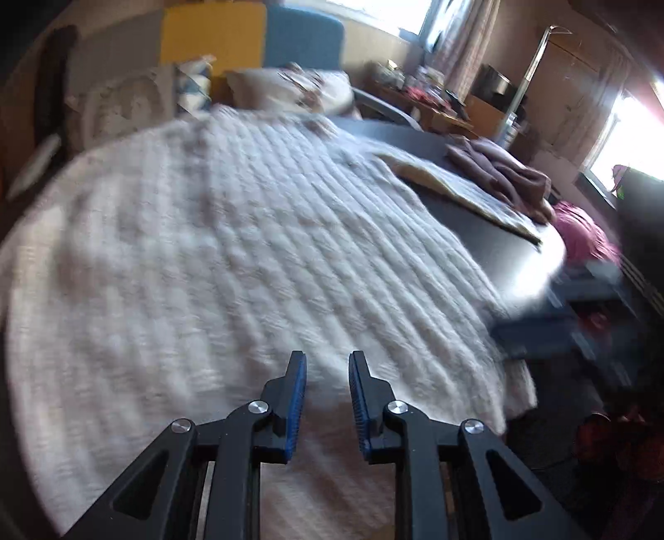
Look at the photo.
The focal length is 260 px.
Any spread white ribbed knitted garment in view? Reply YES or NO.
YES
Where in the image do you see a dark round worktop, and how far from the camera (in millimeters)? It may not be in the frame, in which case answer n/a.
(494, 241), 301 millimeters
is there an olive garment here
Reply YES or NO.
NO
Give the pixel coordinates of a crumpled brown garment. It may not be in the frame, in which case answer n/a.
(502, 175)
